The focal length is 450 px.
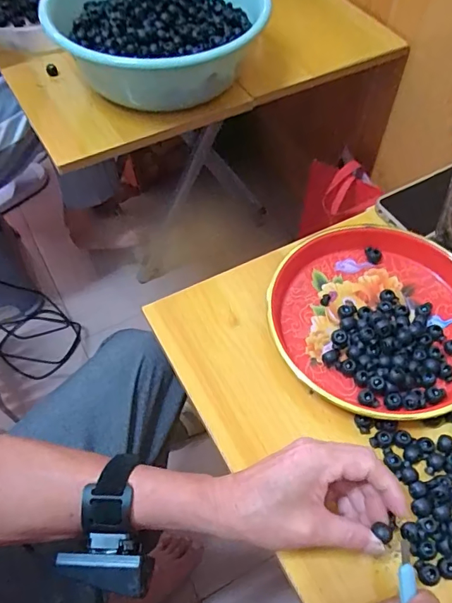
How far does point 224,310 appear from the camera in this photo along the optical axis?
0.46 metres

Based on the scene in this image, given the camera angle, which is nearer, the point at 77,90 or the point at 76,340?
the point at 77,90

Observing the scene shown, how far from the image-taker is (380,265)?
49.6 cm

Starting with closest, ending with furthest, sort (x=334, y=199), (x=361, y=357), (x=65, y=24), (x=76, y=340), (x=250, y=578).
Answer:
1. (x=361, y=357)
2. (x=65, y=24)
3. (x=250, y=578)
4. (x=334, y=199)
5. (x=76, y=340)

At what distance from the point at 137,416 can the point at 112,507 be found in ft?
0.69

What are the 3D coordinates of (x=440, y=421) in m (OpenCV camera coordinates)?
(0.194, 0.115, 0.396)

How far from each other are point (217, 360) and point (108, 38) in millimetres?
434

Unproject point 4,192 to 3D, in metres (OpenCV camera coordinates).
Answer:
(-0.523, -0.236, 1.118)

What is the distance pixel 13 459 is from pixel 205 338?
199 millimetres

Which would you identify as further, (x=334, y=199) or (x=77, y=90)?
(x=334, y=199)

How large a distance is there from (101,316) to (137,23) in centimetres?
61.8

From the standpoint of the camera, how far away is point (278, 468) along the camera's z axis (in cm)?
31.3

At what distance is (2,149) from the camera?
725 mm

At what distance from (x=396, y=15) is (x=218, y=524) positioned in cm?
75.7

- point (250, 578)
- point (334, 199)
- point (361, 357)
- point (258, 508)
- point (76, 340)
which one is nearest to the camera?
point (258, 508)

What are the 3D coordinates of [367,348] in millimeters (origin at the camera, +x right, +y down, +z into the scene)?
(134, 52, 426)

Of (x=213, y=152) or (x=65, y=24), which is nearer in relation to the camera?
(x=65, y=24)

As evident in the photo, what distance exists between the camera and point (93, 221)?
1034mm

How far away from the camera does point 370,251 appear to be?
19.47 inches

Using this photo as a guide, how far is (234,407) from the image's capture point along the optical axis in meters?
0.41

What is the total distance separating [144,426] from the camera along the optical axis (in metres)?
0.52

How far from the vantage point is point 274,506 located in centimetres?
30.2

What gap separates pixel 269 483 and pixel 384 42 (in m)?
0.70
